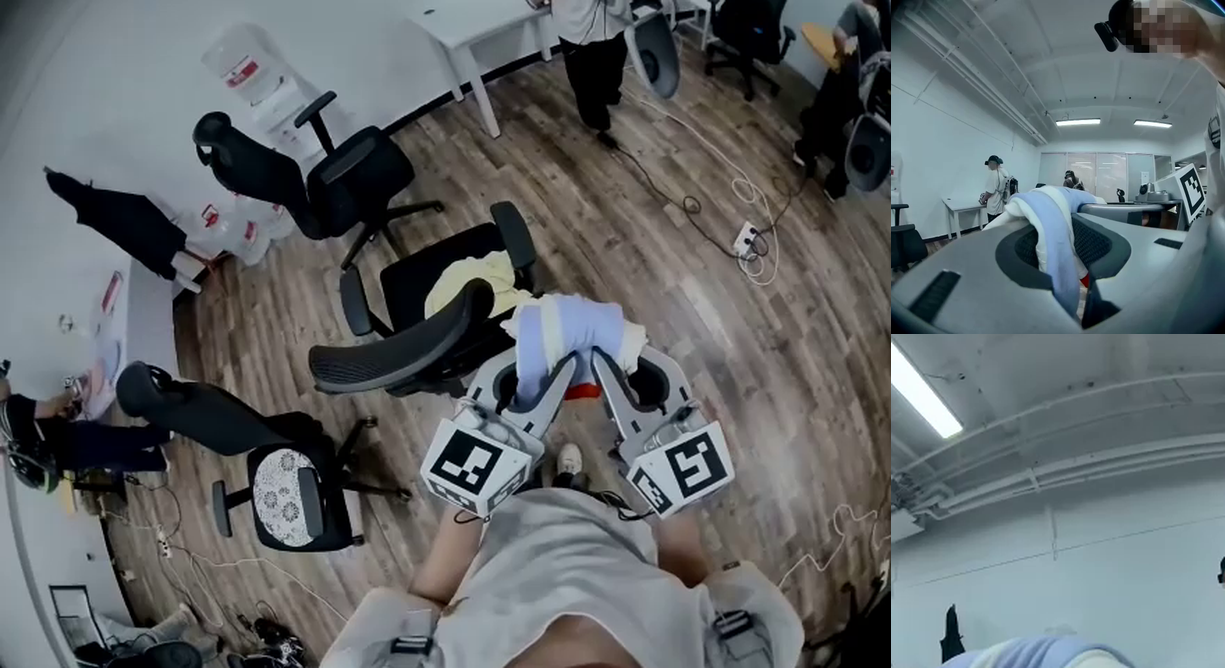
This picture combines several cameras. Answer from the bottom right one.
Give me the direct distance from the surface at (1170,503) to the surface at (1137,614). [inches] 47.3
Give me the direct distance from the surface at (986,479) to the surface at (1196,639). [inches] 108.4
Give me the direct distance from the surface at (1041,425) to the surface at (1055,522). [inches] 45.3
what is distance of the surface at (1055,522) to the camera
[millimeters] 2403
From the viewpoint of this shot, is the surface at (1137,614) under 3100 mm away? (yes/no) yes
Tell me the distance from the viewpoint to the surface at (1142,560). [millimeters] 1965
